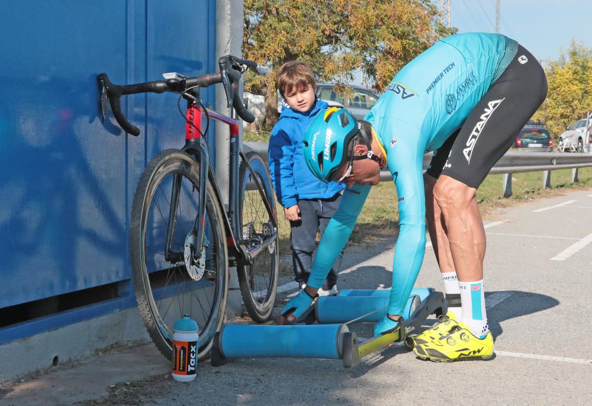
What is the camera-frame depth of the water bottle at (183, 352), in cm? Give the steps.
Opposite edges: (186, 315), (184, 382)
Actual size across the view ~ 31.3 cm
Apparent size = sqrt((186 - 184)**2 + (382 - 315)**2) = 67 px
Focal length ~ 740 px
Distance = focal length * actual size / apparent size = 740 * 31.3 / 67 = 345.7 cm
